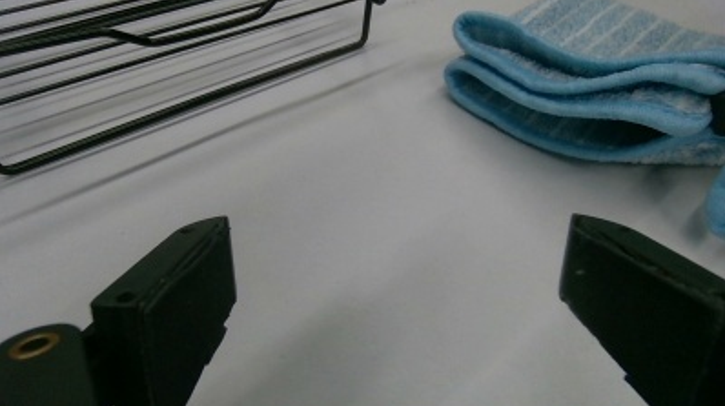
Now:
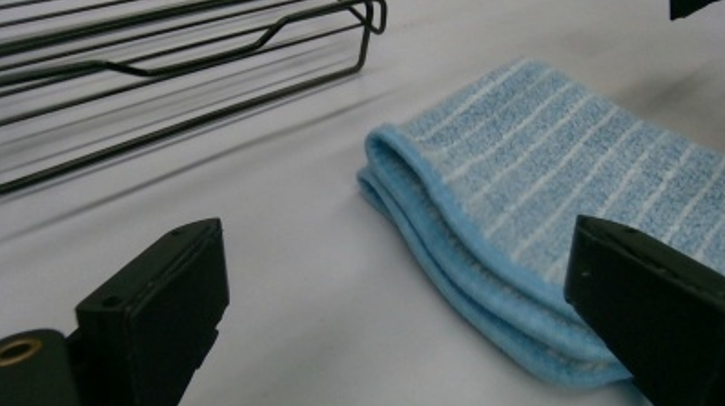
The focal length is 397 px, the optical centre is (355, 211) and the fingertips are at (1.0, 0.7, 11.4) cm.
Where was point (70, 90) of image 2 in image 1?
[73, 68]
